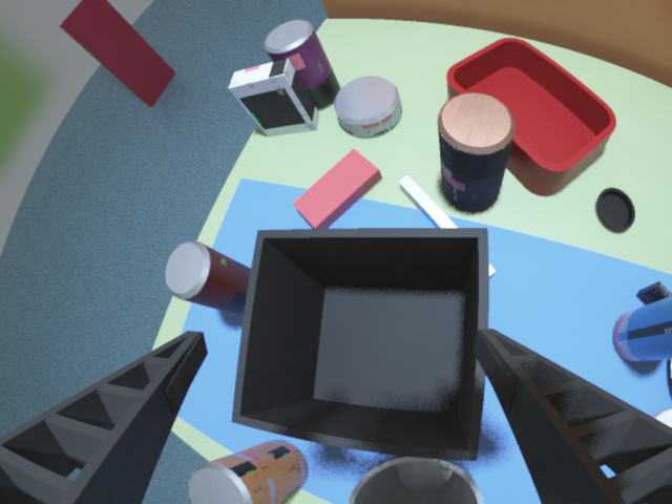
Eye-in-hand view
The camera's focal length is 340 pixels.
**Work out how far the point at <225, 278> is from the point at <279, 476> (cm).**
18.8

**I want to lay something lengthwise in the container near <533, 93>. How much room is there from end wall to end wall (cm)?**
16.8

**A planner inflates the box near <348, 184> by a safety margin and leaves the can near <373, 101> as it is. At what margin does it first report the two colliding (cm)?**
3.0

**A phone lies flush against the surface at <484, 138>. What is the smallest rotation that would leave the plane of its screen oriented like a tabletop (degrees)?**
0

